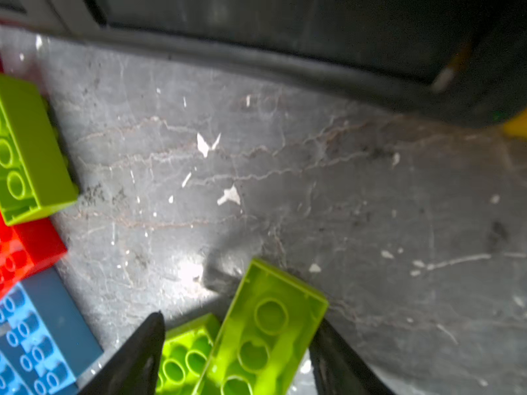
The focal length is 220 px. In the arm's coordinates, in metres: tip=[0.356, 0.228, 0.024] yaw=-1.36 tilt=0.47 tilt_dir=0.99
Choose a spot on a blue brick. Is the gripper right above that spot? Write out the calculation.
Blue brick: pixel (53, 335)
Where the gripper would land: (235, 323)
Offset right in the image ≈ -0.111 m
Offset up in the image ≈ -0.030 m
Image right, in the arm's axes = (cos(yaw), sin(yaw)) = (cos(-1.36), sin(-1.36)) = (0.209, -0.978)
Image up, in the arm's axes = (-sin(yaw), cos(yaw)) = (0.978, 0.209)
Move = offset right × image right + offset up × image up = -0.111 × (0.209, -0.978) + (-0.030) × (0.978, 0.209) = (-0.053, 0.102) m
Target = tip + move = (0.356, 0.228) + (-0.053, 0.102) = (0.303, 0.330) m
Distance to move = √((-0.053)² + 0.102²) = 0.115 m
Lined up (within 0.02 m)? 0.115 ≥ 0.02, so no
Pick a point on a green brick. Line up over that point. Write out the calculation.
Green brick: pixel (189, 340)
Where the gripper would land: (235, 323)
Offset right in the image ≈ -0.024 m
Offset up in the image ≈ -0.015 m
Image right, in the arm's axes = (cos(yaw), sin(yaw)) = (cos(-1.36), sin(-1.36)) = (0.209, -0.978)
Image up, in the arm's axes = (-sin(yaw), cos(yaw)) = (0.978, 0.209)
Move = offset right × image right + offset up × image up = -0.024 × (0.209, -0.978) + (-0.015) × (0.978, 0.209) = (-0.020, 0.020) m
Target = tip + move = (0.356, 0.228) + (-0.020, 0.020) = (0.336, 0.248) m
Distance to move = √((-0.020)² + 0.020²) = 0.028 m
Lined up before the move (within 0.02 m)? 0.028 ≥ 0.02, so no
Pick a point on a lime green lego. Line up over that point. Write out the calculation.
Lime green lego: pixel (3, 106)
Where the gripper would land: (235, 323)
Offset right in the image ≈ -0.109 m
Offset up in the image ≈ 0.089 m
Image right, in the arm's axes = (cos(yaw), sin(yaw)) = (cos(-1.36), sin(-1.36)) = (0.209, -0.978)
Image up, in the arm's axes = (-sin(yaw), cos(yaw)) = (0.978, 0.209)
Move = offset right × image right + offset up × image up = -0.109 × (0.209, -0.978) + 0.089 × (0.978, 0.209) = (0.064, 0.125) m
Target = tip + move = (0.356, 0.228) + (0.064, 0.125) = (0.420, 0.353) m
Distance to move = √(0.064² + 0.125²) = 0.140 m
Lined up before the move (within 0.02 m)? 0.140 ≥ 0.02, so no
